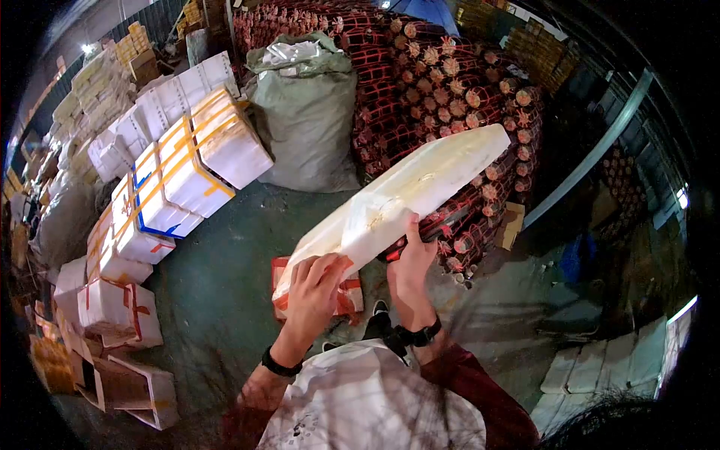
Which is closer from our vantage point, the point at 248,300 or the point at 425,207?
the point at 425,207

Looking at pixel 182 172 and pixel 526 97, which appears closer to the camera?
pixel 182 172

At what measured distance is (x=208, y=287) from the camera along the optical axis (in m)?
1.448

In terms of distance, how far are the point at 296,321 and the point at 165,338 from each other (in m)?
1.789

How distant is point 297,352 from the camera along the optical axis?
0.319 metres

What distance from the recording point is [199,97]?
4.602 feet

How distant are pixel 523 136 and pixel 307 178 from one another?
5.714 feet

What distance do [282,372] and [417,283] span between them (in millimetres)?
275

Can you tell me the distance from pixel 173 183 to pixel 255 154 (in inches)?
21.47

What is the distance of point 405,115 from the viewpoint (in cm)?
193.4

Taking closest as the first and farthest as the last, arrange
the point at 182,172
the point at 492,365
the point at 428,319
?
the point at 428,319
the point at 182,172
the point at 492,365

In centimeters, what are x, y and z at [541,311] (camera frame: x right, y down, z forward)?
(162.7, 78.5, 137.9)

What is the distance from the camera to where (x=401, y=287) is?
14.09 inches

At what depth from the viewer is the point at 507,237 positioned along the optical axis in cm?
165.0

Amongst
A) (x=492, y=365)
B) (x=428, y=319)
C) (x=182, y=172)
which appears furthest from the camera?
(x=492, y=365)

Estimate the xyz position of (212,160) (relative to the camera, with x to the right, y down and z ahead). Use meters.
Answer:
(-0.796, -0.341, 1.092)

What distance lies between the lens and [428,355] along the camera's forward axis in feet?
1.139

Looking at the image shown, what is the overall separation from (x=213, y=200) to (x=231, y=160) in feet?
1.039

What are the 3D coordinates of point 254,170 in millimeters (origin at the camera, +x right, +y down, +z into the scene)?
(-638, -328, 1368)

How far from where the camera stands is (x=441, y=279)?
1621mm

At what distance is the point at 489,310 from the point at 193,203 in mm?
2214

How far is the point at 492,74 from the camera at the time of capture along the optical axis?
1.281 meters

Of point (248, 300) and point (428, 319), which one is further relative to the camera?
point (248, 300)
